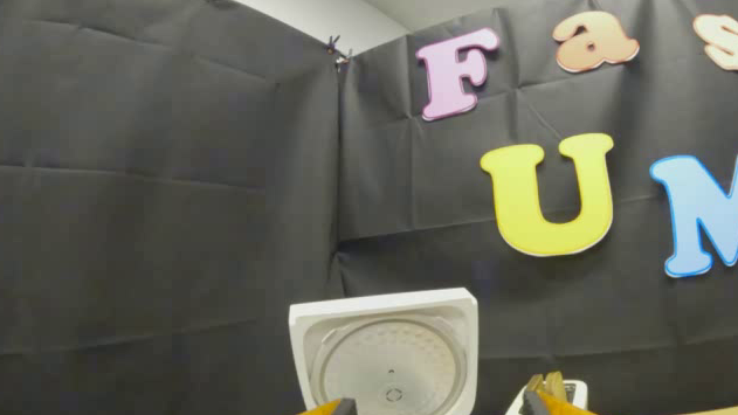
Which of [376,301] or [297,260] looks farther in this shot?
[297,260]

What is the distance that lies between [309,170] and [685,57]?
4.023ft

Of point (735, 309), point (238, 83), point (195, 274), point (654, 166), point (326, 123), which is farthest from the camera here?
point (326, 123)

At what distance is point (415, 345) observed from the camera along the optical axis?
18.70 inches

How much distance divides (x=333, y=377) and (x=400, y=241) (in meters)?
0.693

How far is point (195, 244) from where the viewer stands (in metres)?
0.889

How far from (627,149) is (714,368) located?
25.92 inches

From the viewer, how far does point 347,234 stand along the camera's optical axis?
1.258m

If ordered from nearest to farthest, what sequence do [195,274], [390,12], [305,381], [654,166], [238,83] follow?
1. [305,381]
2. [654,166]
3. [195,274]
4. [238,83]
5. [390,12]

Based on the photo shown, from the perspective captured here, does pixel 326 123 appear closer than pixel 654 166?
No

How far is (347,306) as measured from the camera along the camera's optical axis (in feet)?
1.491

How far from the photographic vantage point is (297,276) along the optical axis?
1107 millimetres

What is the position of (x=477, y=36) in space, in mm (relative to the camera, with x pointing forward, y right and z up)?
(1117, 341, 673)

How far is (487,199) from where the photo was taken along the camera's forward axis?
0.972m

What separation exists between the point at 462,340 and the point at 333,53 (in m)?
1.462

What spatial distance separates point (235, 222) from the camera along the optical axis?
3.274ft

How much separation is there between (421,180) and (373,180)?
18.8 cm

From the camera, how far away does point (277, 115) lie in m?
1.204

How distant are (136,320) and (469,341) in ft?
2.406

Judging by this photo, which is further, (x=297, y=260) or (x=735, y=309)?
(x=297, y=260)

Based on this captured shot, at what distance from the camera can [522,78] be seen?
98.2cm

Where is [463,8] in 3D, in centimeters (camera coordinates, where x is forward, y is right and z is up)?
(271.0, 71.3, 195.9)

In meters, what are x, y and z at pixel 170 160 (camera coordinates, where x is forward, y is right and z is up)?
(0.883, -0.530, 0.147)
